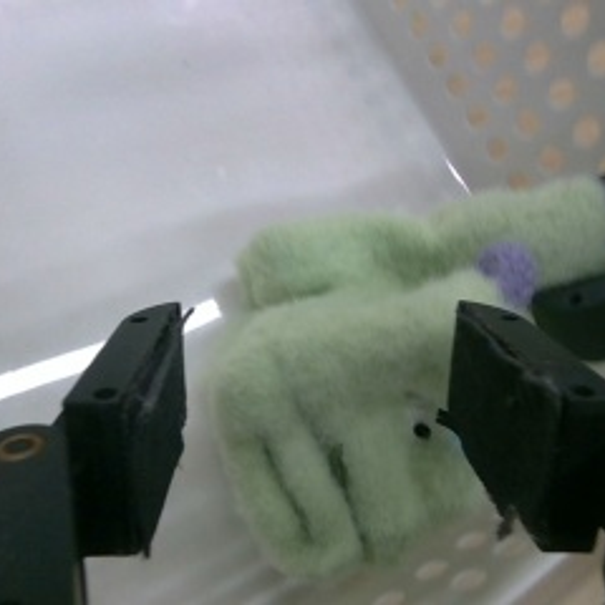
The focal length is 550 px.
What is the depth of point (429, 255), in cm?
14.3
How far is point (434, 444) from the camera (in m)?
0.137
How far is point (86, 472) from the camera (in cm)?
6.7
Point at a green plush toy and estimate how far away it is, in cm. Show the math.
Position in the image: (349, 477)
Edge pixels: (398, 214), (446, 520)
Span in the image = √((446 − 398)² + (520 − 214)²) = 310 px
Physical span ≈ 8.0 cm
Distance = focal length × physical span / span in the image = 550 × 8.0 / 310 = 14.2 cm
